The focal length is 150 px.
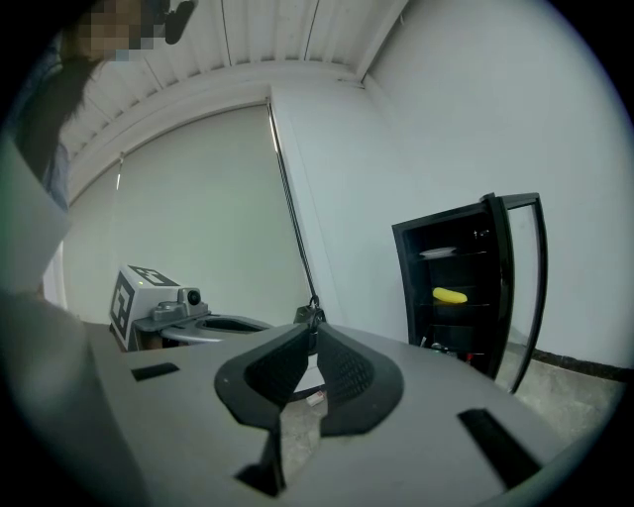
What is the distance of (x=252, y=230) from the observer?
3.433 feet

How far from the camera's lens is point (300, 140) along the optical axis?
36.53 inches

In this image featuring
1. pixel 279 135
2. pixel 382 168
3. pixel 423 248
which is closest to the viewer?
pixel 423 248

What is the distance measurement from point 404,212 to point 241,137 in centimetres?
152.3

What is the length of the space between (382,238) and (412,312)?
583mm

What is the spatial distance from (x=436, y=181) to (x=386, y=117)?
849 millimetres

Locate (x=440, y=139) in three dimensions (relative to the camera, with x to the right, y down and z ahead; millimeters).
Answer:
(888, -807, 747)

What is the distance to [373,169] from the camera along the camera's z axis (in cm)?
103.7

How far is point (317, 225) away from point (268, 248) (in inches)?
16.26

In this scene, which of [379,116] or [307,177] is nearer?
[307,177]

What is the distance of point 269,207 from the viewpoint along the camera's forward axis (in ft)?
3.545

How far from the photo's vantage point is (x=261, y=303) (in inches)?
41.10

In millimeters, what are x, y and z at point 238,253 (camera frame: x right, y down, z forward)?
(-580, 27, 1018)

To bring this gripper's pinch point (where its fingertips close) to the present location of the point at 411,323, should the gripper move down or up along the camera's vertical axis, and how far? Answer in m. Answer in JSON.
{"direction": "down", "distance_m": 0.268}

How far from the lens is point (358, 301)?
37.37 inches

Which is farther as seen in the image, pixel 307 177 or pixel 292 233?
pixel 292 233

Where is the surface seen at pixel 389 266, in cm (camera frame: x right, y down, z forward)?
(51.8, 11.9, 100.9)

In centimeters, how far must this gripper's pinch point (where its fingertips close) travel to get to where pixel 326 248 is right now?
82.0

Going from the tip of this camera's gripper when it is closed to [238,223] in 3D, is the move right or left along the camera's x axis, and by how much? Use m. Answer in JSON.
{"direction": "left", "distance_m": 0.581}

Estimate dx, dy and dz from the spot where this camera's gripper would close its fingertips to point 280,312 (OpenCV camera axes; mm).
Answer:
(-273, 421, 968)

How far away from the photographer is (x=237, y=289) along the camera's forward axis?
100.6 cm

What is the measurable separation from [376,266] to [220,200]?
125.4cm

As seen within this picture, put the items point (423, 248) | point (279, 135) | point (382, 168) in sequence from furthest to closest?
point (382, 168)
point (279, 135)
point (423, 248)

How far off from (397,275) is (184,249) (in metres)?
1.618

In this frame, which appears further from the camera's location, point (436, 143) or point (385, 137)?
point (385, 137)

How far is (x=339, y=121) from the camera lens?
1.011 metres

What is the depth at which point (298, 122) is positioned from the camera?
0.935 metres
